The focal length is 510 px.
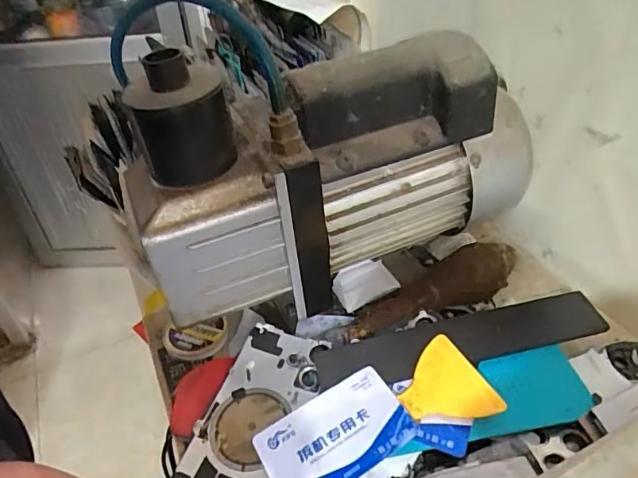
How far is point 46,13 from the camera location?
1.612 meters

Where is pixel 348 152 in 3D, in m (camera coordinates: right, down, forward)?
(0.018, -0.055, 0.321)

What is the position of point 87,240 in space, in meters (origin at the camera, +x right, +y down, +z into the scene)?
(-0.880, 0.007, 1.899)

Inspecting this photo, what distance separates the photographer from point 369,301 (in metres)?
0.380

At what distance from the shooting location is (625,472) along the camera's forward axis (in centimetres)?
16.4

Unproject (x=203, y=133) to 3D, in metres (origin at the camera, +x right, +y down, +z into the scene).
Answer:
(-0.066, -0.060, 0.285)

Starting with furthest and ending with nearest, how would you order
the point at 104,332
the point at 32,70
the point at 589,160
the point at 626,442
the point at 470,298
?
the point at 104,332 > the point at 32,70 > the point at 589,160 > the point at 470,298 > the point at 626,442

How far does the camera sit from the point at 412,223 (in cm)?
35.8

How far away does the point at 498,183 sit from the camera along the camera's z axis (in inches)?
14.55

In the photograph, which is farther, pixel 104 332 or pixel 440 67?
pixel 104 332

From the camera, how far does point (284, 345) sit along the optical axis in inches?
14.05

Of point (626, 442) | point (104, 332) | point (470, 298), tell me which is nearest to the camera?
point (626, 442)

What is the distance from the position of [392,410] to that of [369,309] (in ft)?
0.286

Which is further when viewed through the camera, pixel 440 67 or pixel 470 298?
pixel 470 298

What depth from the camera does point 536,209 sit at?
1.672 ft

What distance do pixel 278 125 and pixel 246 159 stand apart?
32mm

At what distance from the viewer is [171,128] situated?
0.289 meters

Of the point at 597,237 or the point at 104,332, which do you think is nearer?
the point at 597,237

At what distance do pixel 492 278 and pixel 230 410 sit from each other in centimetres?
20.2

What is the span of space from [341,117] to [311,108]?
0.76 inches

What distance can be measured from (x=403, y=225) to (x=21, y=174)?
1645mm

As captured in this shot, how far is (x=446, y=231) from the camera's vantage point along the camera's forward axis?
39.2 cm

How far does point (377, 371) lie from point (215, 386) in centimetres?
11.1
